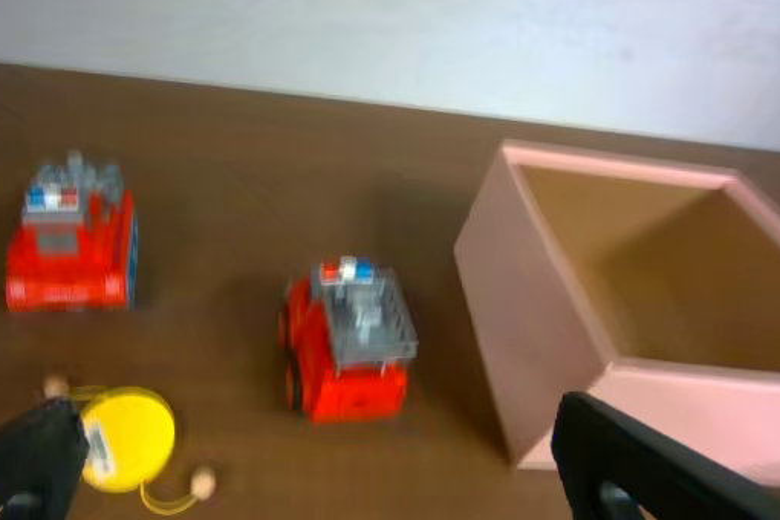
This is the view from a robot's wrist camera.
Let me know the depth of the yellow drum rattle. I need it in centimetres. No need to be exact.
26 centimetres

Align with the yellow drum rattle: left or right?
Left

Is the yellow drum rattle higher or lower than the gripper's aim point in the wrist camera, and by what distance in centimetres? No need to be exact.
12 centimetres down

